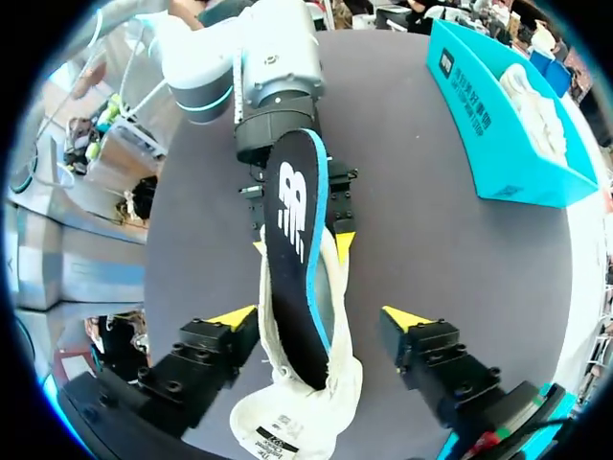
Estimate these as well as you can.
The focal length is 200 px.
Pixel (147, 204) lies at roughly 1246 millimetres from the camera.
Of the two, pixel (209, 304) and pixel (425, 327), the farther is pixel (209, 304).
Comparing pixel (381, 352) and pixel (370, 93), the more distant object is pixel (370, 93).
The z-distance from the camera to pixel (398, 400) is 202 millimetres.
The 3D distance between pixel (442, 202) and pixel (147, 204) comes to 1940 millimetres.
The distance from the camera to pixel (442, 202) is 245 millimetres.
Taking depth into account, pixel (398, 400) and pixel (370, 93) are 513 millimetres apart.
